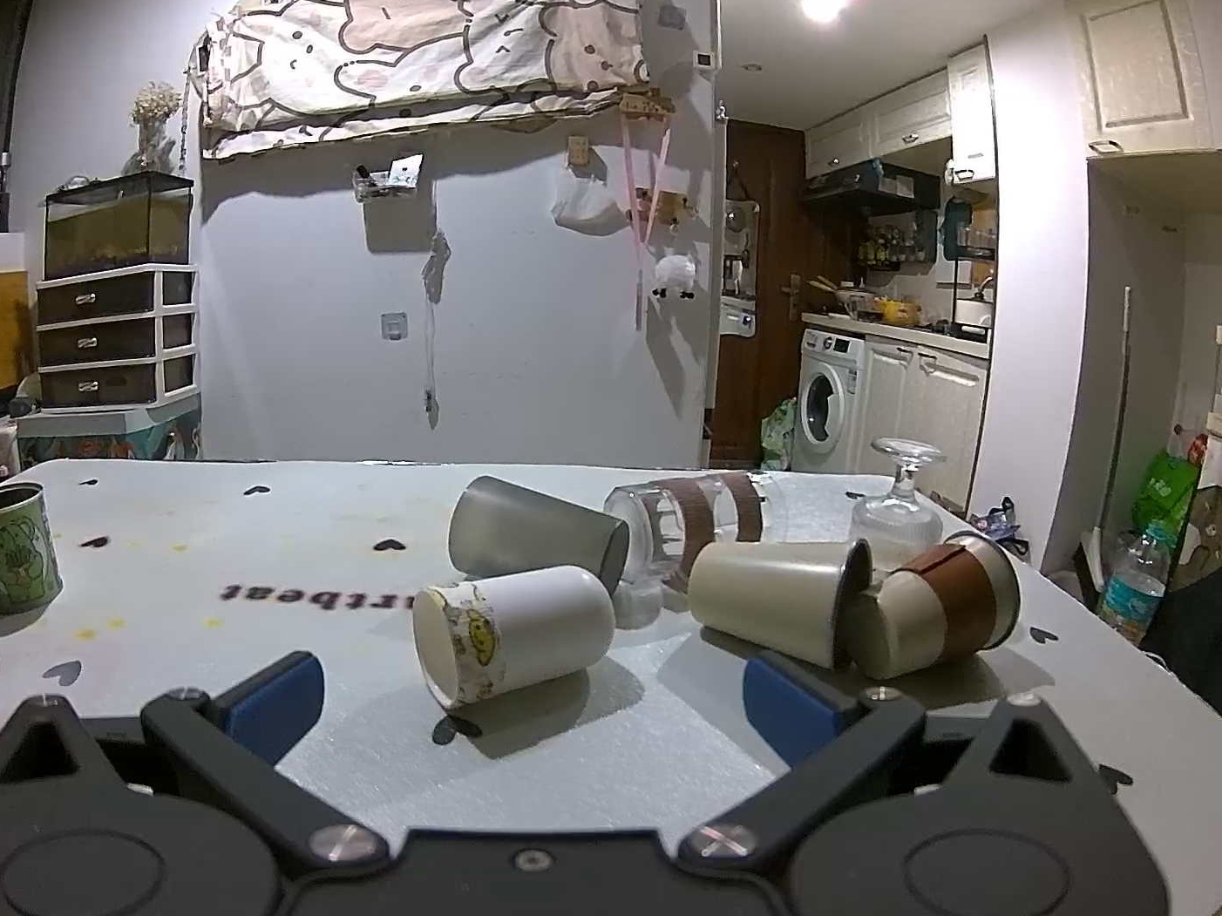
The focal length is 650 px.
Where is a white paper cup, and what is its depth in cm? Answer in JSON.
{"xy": [507, 632], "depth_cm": 31.2}
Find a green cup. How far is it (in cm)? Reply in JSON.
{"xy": [9, 530], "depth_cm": 35.2}
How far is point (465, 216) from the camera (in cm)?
122.2
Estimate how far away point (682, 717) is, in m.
0.32
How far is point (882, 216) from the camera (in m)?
2.87
